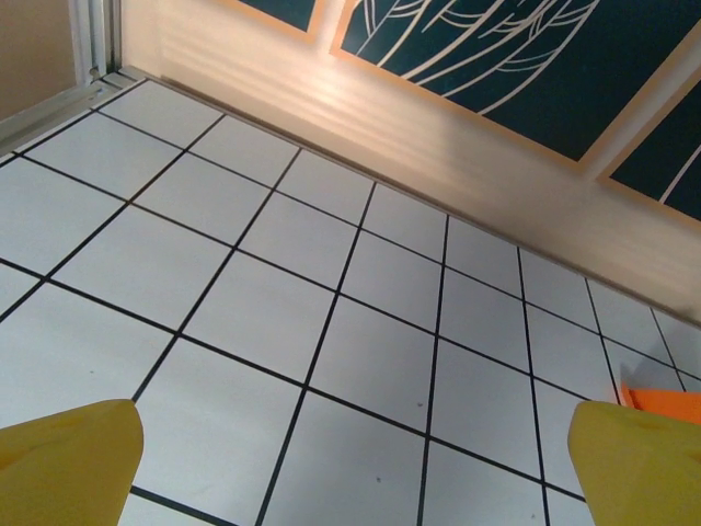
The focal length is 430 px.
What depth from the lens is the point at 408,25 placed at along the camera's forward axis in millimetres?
455

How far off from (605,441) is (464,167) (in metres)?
0.490

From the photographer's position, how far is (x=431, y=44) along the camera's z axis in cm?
46.1

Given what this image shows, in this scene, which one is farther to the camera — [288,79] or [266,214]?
[288,79]

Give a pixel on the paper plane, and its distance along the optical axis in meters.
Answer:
(663, 402), 0.402 meters

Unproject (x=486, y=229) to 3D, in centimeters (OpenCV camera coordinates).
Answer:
(17.6, -4.6, 55.1)

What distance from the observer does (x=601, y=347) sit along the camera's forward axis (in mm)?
471

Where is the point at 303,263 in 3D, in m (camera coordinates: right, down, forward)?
(-0.041, -0.002, 0.400)

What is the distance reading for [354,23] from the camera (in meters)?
0.465

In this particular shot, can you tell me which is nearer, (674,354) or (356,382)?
(356,382)

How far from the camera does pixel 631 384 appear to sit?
447mm

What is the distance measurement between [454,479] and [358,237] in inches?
9.50

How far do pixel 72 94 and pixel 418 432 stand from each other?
491mm

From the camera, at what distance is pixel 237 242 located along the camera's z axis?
387mm

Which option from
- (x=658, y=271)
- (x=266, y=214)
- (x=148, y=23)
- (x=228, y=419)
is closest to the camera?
(x=228, y=419)

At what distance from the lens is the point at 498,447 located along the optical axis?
0.339 m

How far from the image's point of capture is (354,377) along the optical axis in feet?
1.103

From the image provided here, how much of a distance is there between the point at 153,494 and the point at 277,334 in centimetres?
13.5
